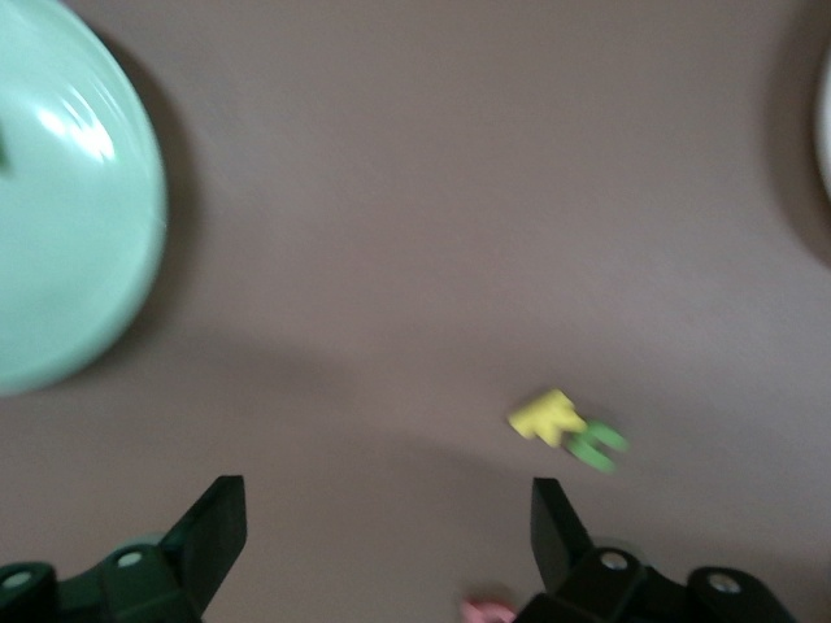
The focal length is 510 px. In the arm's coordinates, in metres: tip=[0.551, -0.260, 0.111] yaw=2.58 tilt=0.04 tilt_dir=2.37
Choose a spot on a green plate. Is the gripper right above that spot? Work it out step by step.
Green plate: pixel (82, 178)
Going straight down, the gripper lands at: (393, 408)
Gap right in the picture ≈ -0.156 m
Gap up in the picture ≈ 0.128 m
Picture right, in the arm's axes = (cos(yaw), sin(yaw)) = (cos(2.58), sin(2.58)) = (-0.846, 0.533)
Picture up, in the arm's axes = (-sin(yaw), cos(yaw)) = (-0.533, -0.846)
Move = gap right * picture right + gap up * picture up = -0.156 * (-0.846, 0.533) + 0.128 * (-0.533, -0.846) = (0.064, -0.191) m
Goal = tip + move = (0.551, -0.260) + (0.064, -0.191) = (0.615, -0.451) m
Distance to move = sqrt(0.064^2 + (-0.191)^2) = 0.201 m
Lined up (within 0.02 m)? 0.201 >= 0.02, so no
